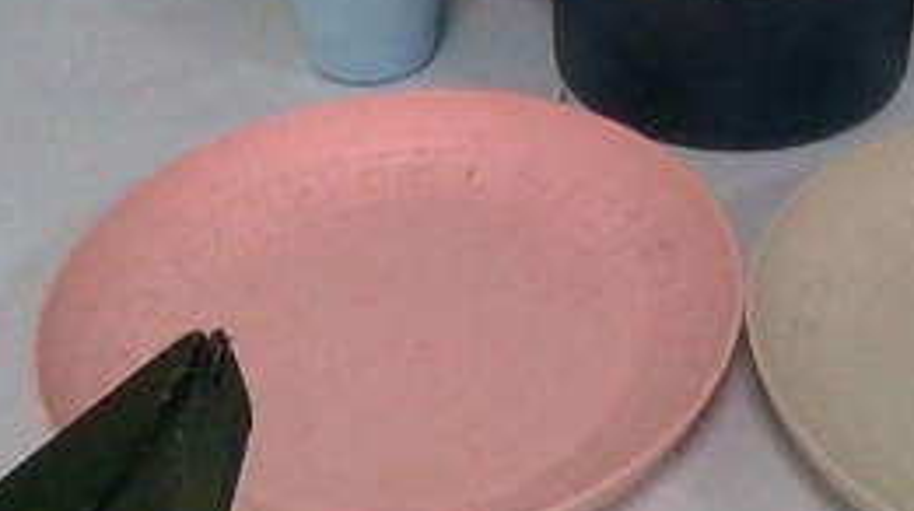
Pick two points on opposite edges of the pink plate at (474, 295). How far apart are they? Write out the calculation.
True span: about 21.7 cm
Edge pixels: (40, 334), (737, 334)
Apparent span = 737 - 40 = 697 px
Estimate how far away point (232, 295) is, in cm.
48.6
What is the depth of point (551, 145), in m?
0.542
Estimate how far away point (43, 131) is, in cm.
58.0
